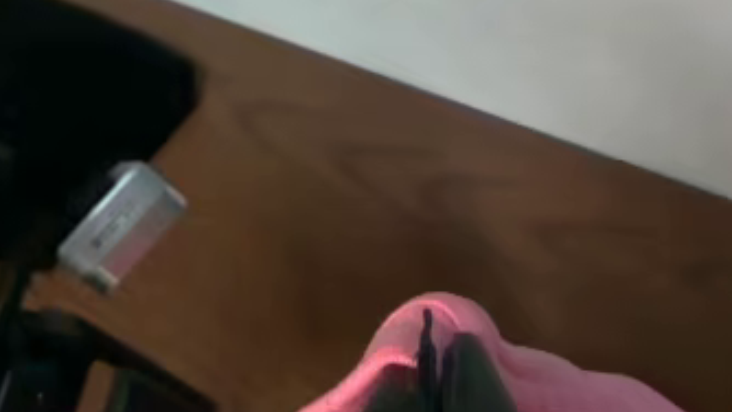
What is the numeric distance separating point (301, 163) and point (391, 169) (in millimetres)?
86

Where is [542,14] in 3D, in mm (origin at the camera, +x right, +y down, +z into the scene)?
(149, -161, 575)

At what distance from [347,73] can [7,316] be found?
519mm

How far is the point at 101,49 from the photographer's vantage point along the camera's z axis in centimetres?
71.9

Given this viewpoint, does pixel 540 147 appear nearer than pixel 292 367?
No

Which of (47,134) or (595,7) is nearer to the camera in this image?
(595,7)

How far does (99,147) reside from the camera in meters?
0.680

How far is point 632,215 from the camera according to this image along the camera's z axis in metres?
0.630

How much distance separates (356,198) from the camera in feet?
2.168

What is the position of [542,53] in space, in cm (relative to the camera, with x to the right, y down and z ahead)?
(15.7, -13.5, 60.9)

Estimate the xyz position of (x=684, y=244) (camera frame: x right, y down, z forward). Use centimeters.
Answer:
(28.3, 3.4, 61.1)

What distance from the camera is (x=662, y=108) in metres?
0.588

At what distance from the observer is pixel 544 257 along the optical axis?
614mm

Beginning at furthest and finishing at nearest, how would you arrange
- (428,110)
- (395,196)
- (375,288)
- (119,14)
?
(119,14), (428,110), (395,196), (375,288)

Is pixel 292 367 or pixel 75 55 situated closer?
pixel 292 367

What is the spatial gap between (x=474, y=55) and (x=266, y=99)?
22.1 centimetres

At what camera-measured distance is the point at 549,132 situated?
685 millimetres

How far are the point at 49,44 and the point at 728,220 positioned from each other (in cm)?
67.4

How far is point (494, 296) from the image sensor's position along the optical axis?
0.597m

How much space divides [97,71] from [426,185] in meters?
0.337

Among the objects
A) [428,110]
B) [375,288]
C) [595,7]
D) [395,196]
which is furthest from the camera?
[428,110]

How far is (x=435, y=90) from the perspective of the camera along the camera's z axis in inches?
28.49

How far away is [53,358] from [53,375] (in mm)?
16
